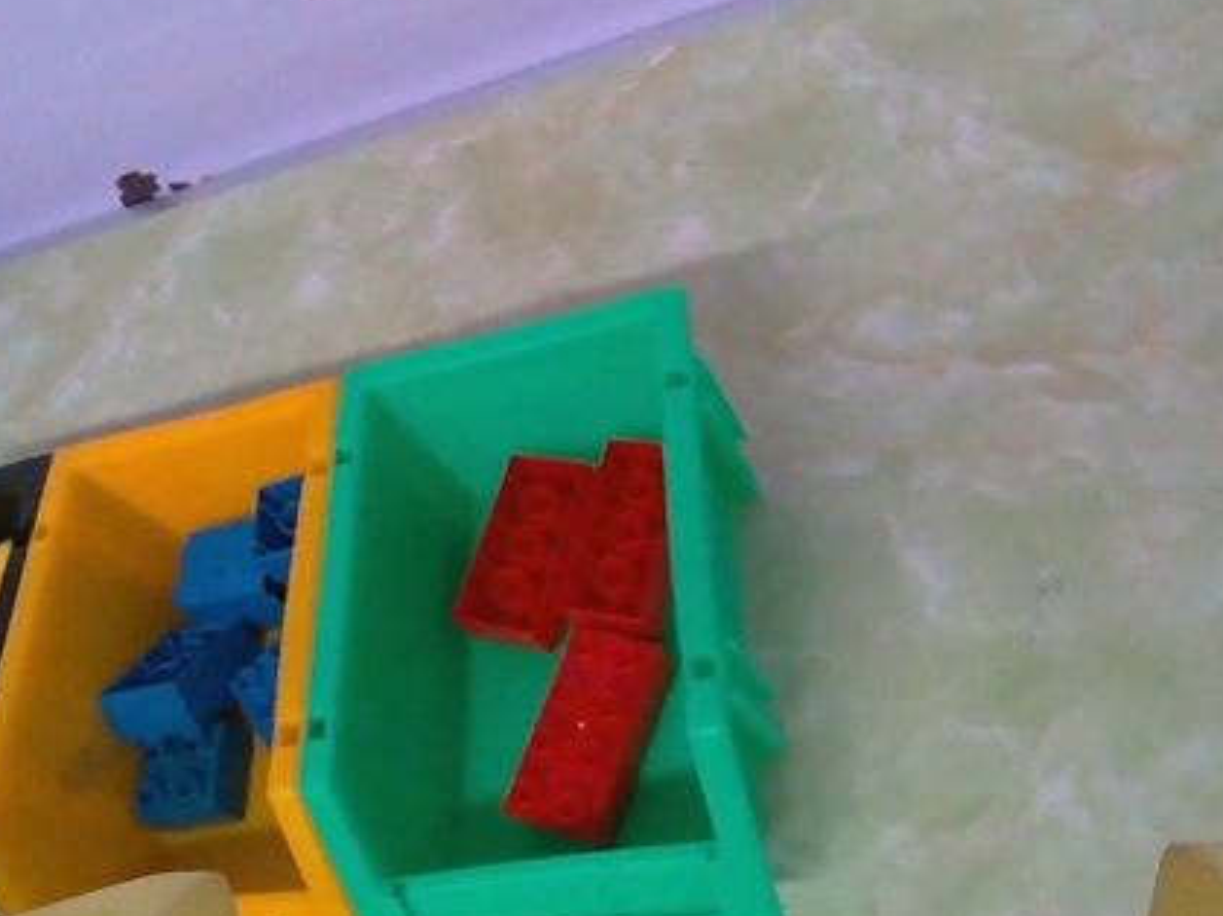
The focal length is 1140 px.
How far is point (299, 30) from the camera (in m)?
0.548
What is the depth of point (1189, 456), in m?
0.351
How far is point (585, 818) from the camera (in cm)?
33.6
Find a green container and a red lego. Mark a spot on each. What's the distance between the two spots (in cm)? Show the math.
Green container: at (424, 707), depth ≈ 36.3 cm
Red lego: at (576, 780), depth ≈ 34.4 cm
Offset across the image ≈ 5.3 cm
Depth offset = 36.3 − 34.4 = 1.9 cm
Distance = √(offset across the image² + depth offset²) = √(5.3² + 1.9²) = 5.6 cm
